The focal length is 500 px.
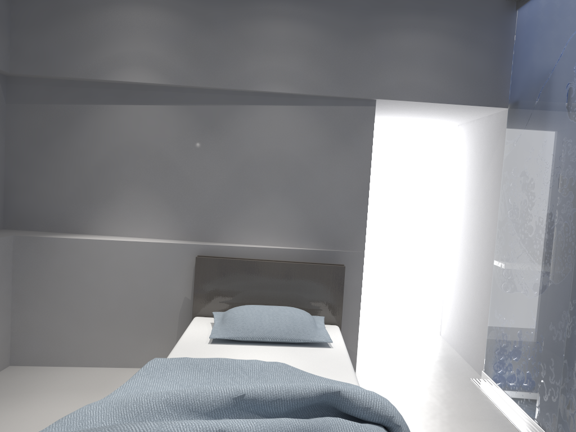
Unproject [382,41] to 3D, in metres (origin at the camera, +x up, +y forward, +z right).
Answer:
(1.22, 3.51, 0.66)

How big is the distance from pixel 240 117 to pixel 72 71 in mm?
1196

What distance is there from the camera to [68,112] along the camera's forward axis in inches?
141

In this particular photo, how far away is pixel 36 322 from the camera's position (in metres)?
3.41

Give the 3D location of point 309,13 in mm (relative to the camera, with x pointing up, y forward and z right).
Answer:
(1413, 3477, 151)

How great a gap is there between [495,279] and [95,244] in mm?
2825

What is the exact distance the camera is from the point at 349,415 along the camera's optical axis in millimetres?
2002

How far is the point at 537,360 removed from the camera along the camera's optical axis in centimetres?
293

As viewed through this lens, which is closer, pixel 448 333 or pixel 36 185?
pixel 36 185

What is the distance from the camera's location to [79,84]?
11.7ft

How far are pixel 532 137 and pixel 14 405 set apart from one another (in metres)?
3.51

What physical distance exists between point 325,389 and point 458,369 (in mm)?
2370

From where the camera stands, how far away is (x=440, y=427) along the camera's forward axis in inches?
115

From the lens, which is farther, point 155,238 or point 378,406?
point 155,238

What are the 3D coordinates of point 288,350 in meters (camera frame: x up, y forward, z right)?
(-0.76, 2.84, 0.00)

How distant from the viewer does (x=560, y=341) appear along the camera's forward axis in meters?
2.71

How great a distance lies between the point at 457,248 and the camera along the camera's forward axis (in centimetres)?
446

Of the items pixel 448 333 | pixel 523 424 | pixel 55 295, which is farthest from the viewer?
pixel 448 333

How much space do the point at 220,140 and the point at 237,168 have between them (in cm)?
23

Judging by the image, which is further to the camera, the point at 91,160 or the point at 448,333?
the point at 448,333

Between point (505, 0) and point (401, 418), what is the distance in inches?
119

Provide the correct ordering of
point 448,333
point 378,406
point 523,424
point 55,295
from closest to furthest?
point 378,406 → point 523,424 → point 55,295 → point 448,333

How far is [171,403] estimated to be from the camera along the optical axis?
186 centimetres
